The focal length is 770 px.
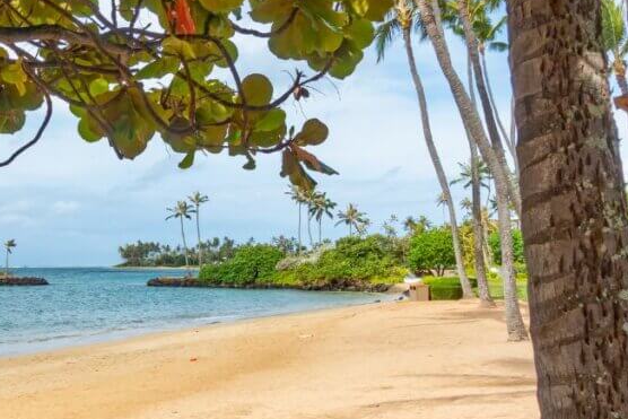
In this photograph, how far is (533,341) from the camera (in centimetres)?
226

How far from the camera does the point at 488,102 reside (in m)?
16.4

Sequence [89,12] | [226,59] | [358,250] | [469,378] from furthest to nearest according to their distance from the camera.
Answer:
[358,250], [469,378], [89,12], [226,59]

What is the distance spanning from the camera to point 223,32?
2.45 metres

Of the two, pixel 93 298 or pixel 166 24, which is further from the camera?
pixel 93 298

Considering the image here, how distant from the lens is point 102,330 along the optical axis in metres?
30.3

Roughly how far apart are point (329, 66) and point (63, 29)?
684mm

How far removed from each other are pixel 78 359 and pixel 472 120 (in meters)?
10.4

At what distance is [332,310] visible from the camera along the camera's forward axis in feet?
110

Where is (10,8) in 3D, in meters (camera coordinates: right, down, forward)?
(-0.93, -0.61, 2.33)

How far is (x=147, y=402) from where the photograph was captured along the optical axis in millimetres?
10082

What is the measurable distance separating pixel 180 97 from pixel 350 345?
47.8 ft

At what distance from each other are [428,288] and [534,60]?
91.8 ft

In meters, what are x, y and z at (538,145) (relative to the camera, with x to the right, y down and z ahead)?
(0.60, -0.17, 2.16)

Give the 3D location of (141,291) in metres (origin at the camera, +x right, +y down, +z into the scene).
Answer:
(-15.70, 7.51, 68.68)

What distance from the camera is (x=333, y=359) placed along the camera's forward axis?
47.0 feet

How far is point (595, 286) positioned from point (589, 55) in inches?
24.8

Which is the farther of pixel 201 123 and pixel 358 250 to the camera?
pixel 358 250

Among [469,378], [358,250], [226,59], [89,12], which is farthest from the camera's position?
[358,250]

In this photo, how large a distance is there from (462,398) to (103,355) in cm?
1195

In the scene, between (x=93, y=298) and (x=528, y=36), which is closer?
(x=528, y=36)

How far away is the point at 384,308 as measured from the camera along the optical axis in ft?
87.9

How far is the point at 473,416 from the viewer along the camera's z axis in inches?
303
